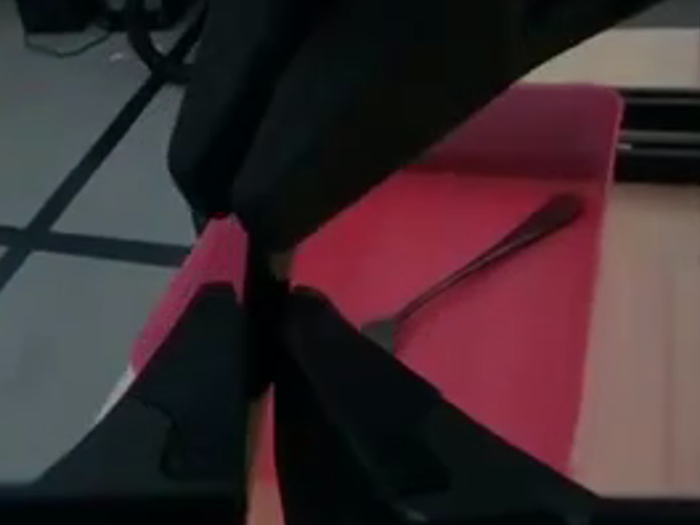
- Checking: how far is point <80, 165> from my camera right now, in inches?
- 84.4 in.
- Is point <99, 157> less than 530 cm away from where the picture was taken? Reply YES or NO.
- YES.
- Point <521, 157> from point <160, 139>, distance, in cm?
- 177.5 cm.
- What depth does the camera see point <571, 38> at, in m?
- 0.106 m.
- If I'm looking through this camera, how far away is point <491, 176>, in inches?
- 21.3 in.
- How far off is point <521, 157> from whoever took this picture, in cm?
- 52.9 cm.
